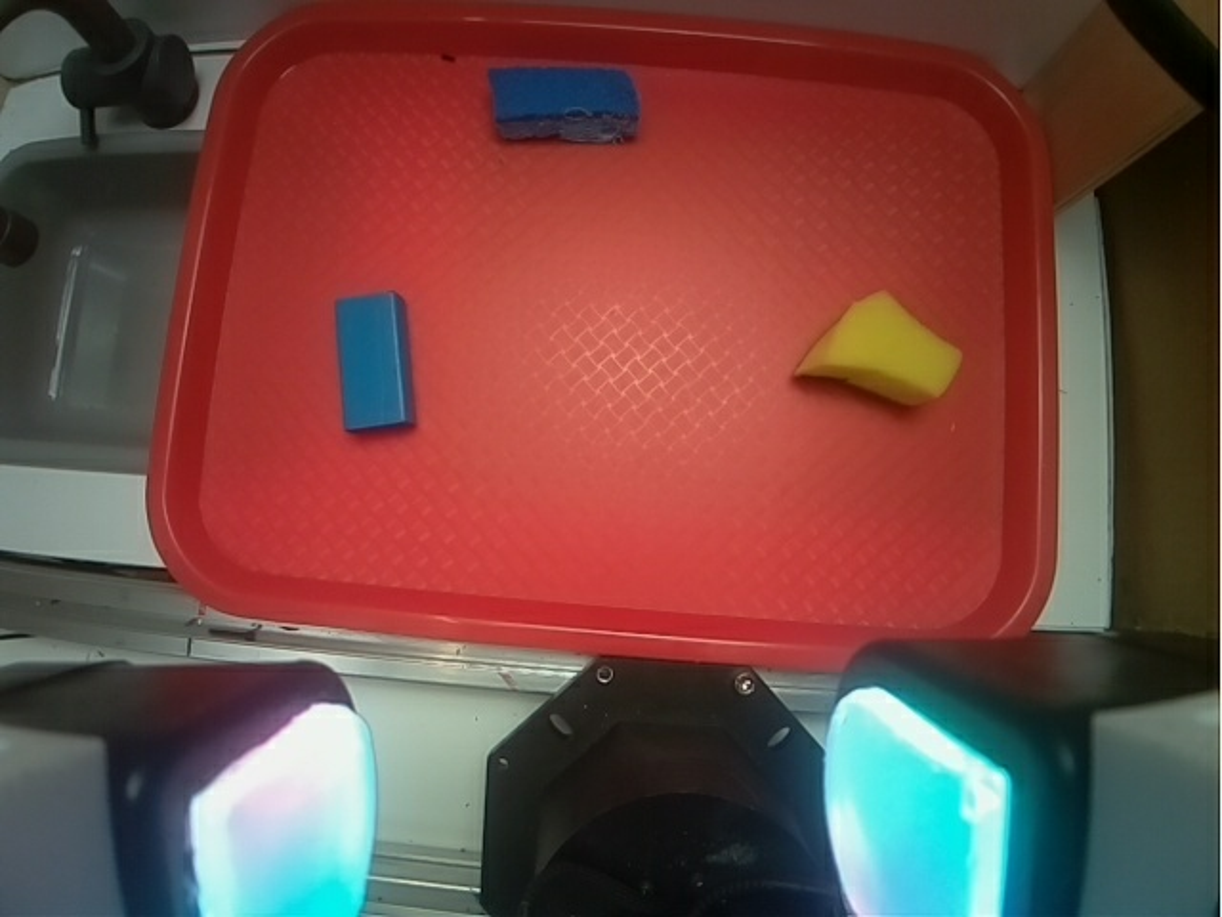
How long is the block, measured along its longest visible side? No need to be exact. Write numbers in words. six centimetres
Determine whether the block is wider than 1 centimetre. yes
